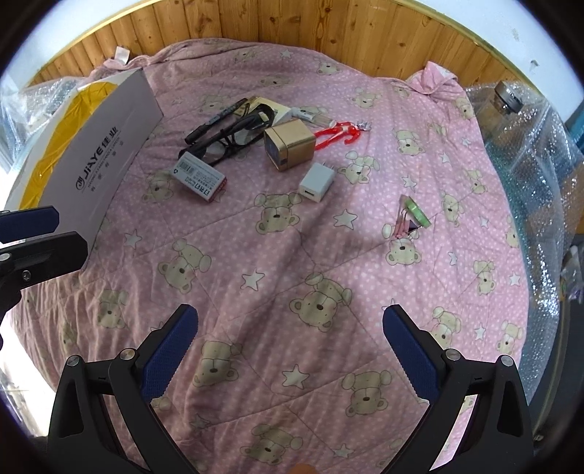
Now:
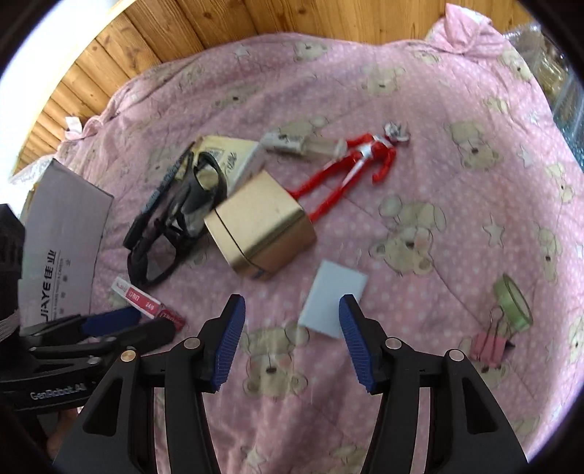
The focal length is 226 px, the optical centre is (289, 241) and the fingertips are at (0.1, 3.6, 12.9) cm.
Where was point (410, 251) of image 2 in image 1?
[358, 174]
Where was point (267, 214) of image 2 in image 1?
[299, 134]
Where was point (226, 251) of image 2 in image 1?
[276, 142]
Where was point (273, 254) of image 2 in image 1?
[296, 153]
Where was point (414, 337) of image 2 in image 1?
[357, 208]
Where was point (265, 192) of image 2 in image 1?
[299, 126]
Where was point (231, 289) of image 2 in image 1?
[260, 173]
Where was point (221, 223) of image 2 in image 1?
[275, 133]
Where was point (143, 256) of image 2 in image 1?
[202, 149]
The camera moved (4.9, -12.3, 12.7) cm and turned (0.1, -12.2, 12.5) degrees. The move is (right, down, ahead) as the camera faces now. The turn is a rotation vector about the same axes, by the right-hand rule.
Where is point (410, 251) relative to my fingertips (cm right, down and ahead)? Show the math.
In image 1: (358, 174)
Lens distortion: too large to triangulate
Depth ≈ 13.9 cm
Right of the camera ≈ 8.4 cm
Down from the camera ≈ 0.7 cm
Offset = (right, down, depth) - fingertips = (8.4, 0.7, 13.9) - (0.1, 3.6, 12.9) = (8.3, -2.9, 1.0) cm
Between the fingers? no
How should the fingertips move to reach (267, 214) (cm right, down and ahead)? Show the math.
In image 1: (299, 134)
Lens distortion: too large to triangulate
Depth ≈ 12.5 cm
Right of the camera = (x - centre x) · depth / focal length = (267 - 289) · 12.5 / 226 = -1.2 cm
Down from the camera = (y - centre y) · depth / focal length = (214 - 241) · 12.5 / 226 = -1.5 cm
Offset = (right, down, depth) - fingertips = (-1.2, -1.5, 12.5) - (0.1, 3.6, 12.9) = (-1.3, -5.1, -0.4) cm
Between the fingers? no
